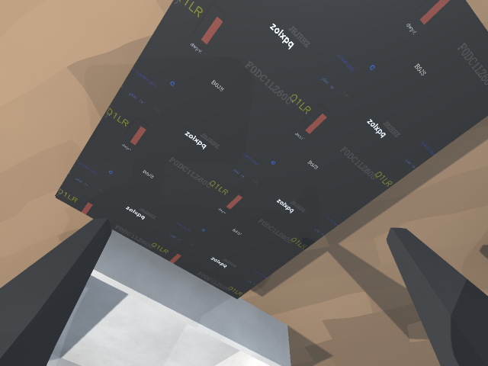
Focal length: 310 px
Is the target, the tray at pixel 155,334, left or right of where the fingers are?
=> Hmm, left.
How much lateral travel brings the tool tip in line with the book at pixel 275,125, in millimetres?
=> Around 13mm to the right.
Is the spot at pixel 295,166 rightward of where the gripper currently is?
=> yes
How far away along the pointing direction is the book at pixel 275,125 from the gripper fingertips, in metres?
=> Estimated 0.071m.
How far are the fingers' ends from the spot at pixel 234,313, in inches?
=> Around 6.7in to the spot at pixel 234,313.
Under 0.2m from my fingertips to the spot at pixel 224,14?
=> yes
